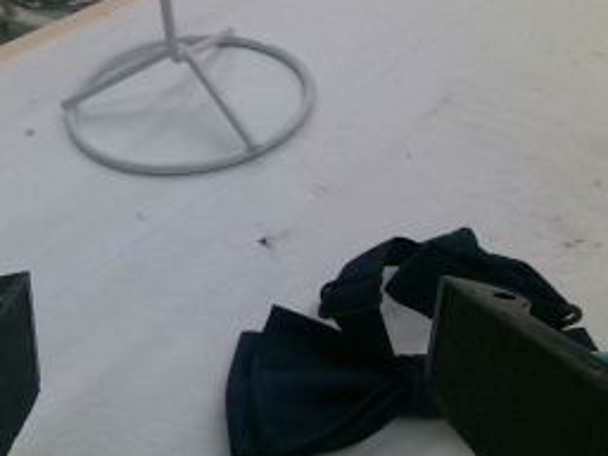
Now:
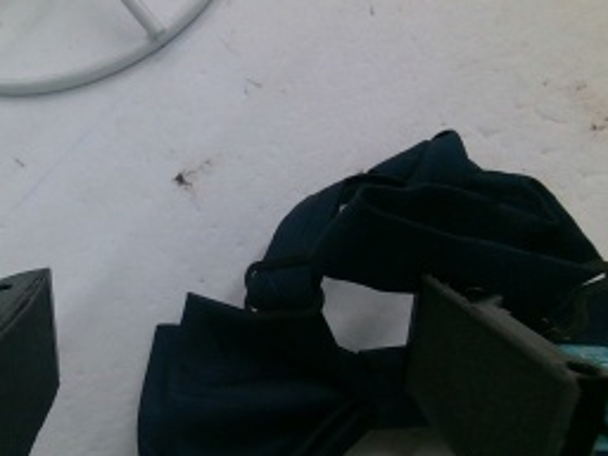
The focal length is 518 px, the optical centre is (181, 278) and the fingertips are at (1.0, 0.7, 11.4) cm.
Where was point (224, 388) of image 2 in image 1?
[297, 368]
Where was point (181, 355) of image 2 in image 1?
[262, 348]
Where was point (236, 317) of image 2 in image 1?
[310, 321]
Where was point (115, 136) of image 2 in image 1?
[215, 208]
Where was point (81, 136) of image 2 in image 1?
[189, 205]
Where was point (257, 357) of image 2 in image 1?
[323, 351]
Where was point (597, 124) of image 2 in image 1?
[569, 243]
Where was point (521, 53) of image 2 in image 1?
[515, 194]
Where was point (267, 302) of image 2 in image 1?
[337, 307]
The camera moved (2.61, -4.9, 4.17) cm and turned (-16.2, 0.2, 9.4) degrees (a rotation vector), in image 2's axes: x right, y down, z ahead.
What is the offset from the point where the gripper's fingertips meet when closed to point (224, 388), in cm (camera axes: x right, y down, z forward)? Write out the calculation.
In image 1: (297, 368)
Lens distortion: small
With the camera's turn undone = (297, 368) rotated by (16.2, -0.2, -9.4) degrees = (296, 201)
Disparity in y = 201 − 388 = -187 px
Pixels from centre = 201 − 278 = -77 px
Depth = (focal length × move down − pixels from centre × move ahead) / disparity = (518 × (-4.9) − (-77) × 4.17) / (-187) = (-2538.2 − (-321.09)) / (-187) = -2217.11 / (-187) = 11.9 cm
Right of the camera = (x − centre x) × depth / focal length = (224 − 181) × 11.9 / 518 = 1.0 cm
Down from the camera = (y − centre y) × depth / focal length = (388 − 278) × 11.9 / 518 = 2.5 cm
Offset = (right, down, depth) − fingertips = (1.0, 2.5, 11.9) − (1.0, 0.7, 11.4) = (0.0, 1.8, 0.5) cm
If I closed now, would that point be between the fingertips? no
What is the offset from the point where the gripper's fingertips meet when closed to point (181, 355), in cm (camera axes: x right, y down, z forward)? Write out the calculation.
In image 1: (262, 348)
Lens distortion: small
With the camera's turn undone = (262, 348) rotated by (16.2, -0.2, -9.4) degrees = (259, 187)
Disparity in y = 187 − 355 = -168 px
Pixels from centre = 187 − 278 = -91 px
Depth = (focal length × move down − pixels from centre × move ahead) / disparity = (518 × (-4.9) − (-91) × 4.17) / (-168) = (-2538.2 − (-379.47)) / (-168) = -2158.73 / (-168) = 12.8 cm
Right of the camera = (x − centre x) × depth / focal length = (181 − 181) × 12.8 / 518 = 0.0 cm
Down from the camera = (y − centre y) × depth / focal length = (355 − 278) × 12.8 / 518 = 1.9 cm
Offset = (right, down, depth) − fingertips = (0.0, 1.9, 12.8) − (1.0, 0.7, 11.4) = (-1.0, 1.2, 1.4) cm
If I closed now, would that point be between the fingertips? maybe
